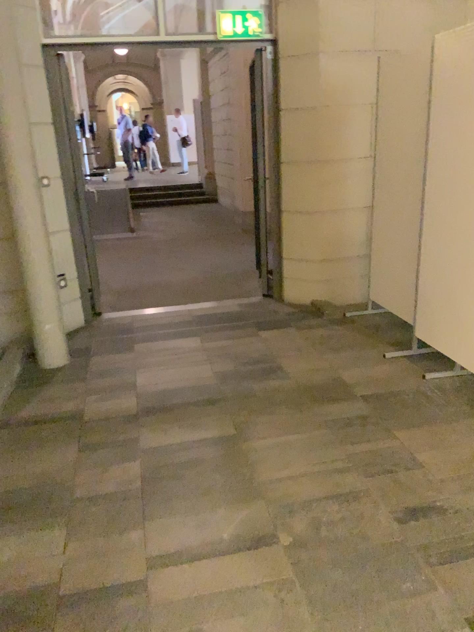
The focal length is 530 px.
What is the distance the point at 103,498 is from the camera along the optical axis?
7.45 feet

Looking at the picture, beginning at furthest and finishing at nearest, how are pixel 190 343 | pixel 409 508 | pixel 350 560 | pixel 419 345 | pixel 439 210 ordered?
pixel 190 343
pixel 419 345
pixel 439 210
pixel 409 508
pixel 350 560

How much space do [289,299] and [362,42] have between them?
6.93 feet

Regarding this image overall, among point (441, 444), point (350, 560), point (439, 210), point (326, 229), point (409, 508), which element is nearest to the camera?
point (350, 560)

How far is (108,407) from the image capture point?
305cm

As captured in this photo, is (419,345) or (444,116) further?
(419,345)

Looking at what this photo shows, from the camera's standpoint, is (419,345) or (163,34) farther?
(163,34)

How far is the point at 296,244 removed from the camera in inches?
177

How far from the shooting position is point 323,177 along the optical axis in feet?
14.2

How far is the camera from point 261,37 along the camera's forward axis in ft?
13.8

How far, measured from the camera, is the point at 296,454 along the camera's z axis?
2518 mm

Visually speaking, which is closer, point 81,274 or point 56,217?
point 56,217

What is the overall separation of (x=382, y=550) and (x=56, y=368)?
2.47 meters

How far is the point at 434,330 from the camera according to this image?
10.7 feet

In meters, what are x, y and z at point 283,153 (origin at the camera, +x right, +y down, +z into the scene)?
(0.39, -1.28, 4.32)

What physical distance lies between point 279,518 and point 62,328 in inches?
88.9

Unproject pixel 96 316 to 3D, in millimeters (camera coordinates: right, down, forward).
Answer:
(-1222, 61, 4621)

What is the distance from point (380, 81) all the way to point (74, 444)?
322 cm

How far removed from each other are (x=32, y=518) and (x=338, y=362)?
2.05 m

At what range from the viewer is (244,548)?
1960 millimetres

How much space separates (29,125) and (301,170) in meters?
2.07

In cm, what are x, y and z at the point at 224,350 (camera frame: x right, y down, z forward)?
(-8, 30, 377)

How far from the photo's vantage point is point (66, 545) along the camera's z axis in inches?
79.5
